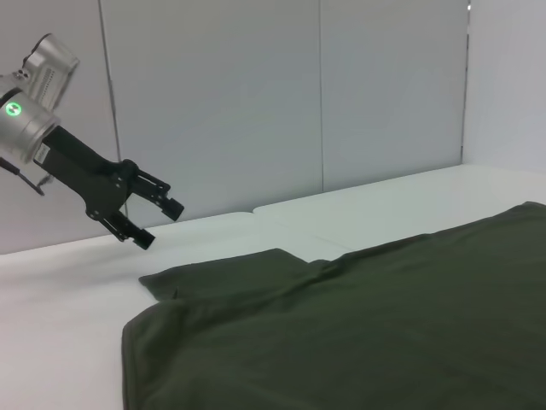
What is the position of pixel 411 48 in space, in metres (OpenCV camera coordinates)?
(0.275, -0.327, 1.072)

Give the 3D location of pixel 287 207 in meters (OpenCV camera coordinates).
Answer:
(0.018, 0.002, 0.907)

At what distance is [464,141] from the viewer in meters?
1.206

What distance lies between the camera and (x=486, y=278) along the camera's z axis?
1.825ft

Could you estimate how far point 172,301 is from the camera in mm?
504

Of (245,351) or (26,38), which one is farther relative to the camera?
(26,38)

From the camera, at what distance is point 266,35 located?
2.906 feet

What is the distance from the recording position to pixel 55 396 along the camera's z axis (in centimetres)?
38.7

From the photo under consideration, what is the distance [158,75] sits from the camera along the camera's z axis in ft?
2.609

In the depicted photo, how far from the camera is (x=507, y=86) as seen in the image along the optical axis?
109.1 cm

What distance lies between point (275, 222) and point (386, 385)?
471 millimetres

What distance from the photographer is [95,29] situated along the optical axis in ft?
2.403

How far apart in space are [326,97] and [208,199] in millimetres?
304

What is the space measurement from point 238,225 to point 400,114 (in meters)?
0.481

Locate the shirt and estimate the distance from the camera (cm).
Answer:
[384,325], 46.0 cm

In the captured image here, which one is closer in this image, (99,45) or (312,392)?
(312,392)

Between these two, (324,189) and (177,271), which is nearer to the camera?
(177,271)

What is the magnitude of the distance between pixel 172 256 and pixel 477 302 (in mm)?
378
